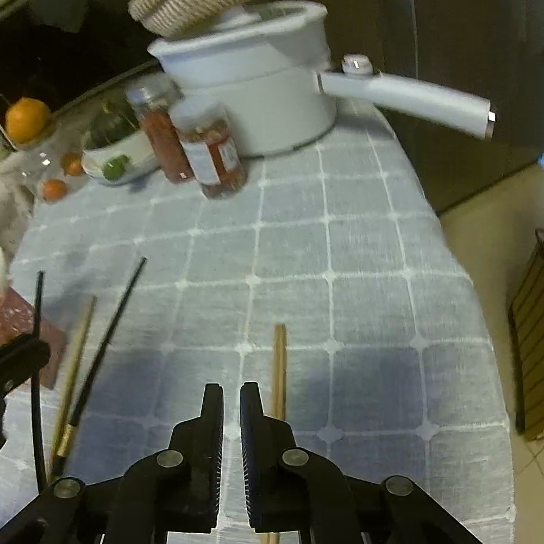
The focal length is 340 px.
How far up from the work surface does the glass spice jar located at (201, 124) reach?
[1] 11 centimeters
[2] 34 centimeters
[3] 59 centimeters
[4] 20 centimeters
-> 1
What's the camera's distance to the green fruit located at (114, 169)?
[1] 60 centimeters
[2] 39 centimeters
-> 2
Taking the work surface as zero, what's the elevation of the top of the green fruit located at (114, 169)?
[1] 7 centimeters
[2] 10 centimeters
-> 1
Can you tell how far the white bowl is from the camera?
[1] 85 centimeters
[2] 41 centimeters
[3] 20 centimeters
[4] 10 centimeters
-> 2
